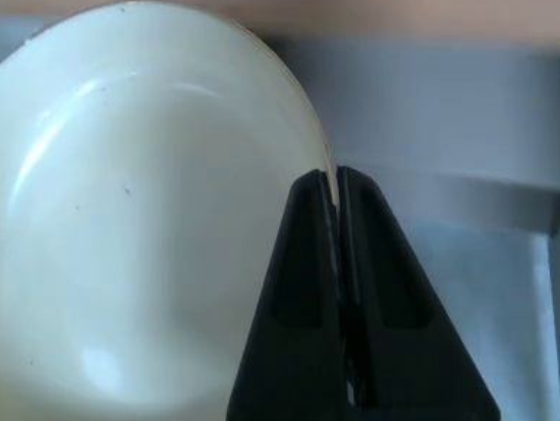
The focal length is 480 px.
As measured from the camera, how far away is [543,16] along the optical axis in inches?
6.89

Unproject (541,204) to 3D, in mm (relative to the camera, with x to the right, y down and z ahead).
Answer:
(433, -10, 771)

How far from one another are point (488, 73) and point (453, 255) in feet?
1.49

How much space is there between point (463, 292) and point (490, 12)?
0.79 metres

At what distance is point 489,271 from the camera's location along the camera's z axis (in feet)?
2.91

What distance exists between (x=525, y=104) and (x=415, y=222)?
449 mm

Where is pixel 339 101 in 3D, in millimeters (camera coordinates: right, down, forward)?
(75, -138, 594)

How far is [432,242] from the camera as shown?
0.93 metres

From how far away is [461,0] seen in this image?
0.19 meters

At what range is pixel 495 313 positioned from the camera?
34.16 inches

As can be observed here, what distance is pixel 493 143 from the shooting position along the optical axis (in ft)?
1.74

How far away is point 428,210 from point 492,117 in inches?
12.37

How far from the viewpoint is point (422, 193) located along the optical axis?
83.5cm

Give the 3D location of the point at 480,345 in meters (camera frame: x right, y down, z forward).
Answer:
(0.365, 0.246, 0.861)

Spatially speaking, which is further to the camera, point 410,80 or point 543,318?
point 543,318

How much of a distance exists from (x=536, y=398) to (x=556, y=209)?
33.6 centimetres

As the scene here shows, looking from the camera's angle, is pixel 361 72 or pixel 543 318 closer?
pixel 361 72

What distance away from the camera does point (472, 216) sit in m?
0.81

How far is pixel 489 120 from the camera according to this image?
53.5cm

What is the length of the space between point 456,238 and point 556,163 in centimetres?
42.5
